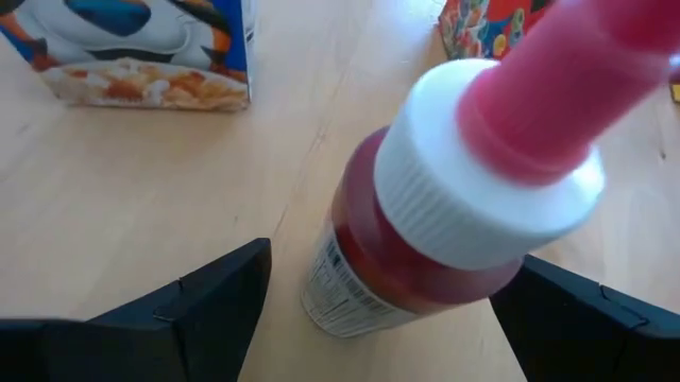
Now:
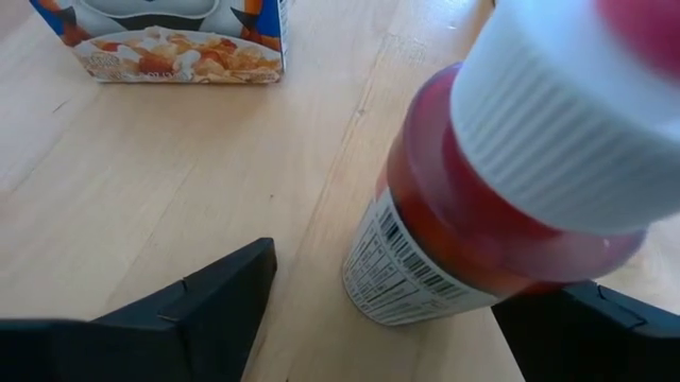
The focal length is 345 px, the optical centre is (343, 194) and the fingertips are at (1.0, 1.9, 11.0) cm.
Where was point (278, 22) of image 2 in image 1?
[245, 59]
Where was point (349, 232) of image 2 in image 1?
[308, 250]
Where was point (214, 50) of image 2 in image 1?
[183, 80]
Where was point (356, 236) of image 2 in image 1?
[312, 256]
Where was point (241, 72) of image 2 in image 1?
[209, 100]
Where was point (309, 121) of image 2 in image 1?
[273, 146]
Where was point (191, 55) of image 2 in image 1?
[161, 84]
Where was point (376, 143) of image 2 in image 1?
[334, 169]
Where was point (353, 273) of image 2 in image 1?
[308, 290]
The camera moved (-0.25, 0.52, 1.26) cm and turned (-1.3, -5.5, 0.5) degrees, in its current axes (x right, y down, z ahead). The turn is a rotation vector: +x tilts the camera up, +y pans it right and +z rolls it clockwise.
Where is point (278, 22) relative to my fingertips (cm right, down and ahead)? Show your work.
In image 1: (245, 59)
Lens distortion: small
Without the rotation = (245, 59) rotated by (1.3, 5.5, -0.5) degrees = (278, 54)
Shift in y = 54 − 22 = 32 px
Pixels from centre = 54 − 194 = -140 px
Depth = (focal length × move down − pixels from centre × move ahead) ÷ shift = (345 × 0.52 − (-140) × 1.26) ÷ 32 = (179.4 − (-176.4)) ÷ 32 = 355.8 ÷ 32 = 11.1 cm
Right of the camera = (x − centre x) × depth ÷ focal length = (278 − 343) × 11.1 ÷ 345 = -2.1 cm
Down from the camera = (y − centre y) × depth ÷ focal length = (22 − 194) × 11.1 ÷ 345 = -5.5 cm
Offset = (right, down, depth) − fingertips = (-2.1, -5.5, 11.1) − (1.0, 1.9, 11.0) = (-3.1, -7.4, 0.1) cm
Between the fingers? no
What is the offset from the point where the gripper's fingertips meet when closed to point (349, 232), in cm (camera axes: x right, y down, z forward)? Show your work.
In image 1: (308, 250)
Lens distortion: small, but there's too little parallax to triangulate reliably
Depth ≈ 11.8 cm
Right of the camera = (x − centre x) × depth ÷ focal length = (349 − 343) × 11.8 ÷ 345 = 0.2 cm
Down from the camera = (y − centre y) × depth ÷ focal length = (232 − 194) × 11.8 ÷ 345 = 1.3 cm
Offset = (right, down, depth) − fingertips = (0.2, 1.3, 11.8) − (1.0, 1.9, 11.0) = (-0.8, -0.6, 0.8) cm
Between the fingers? maybe
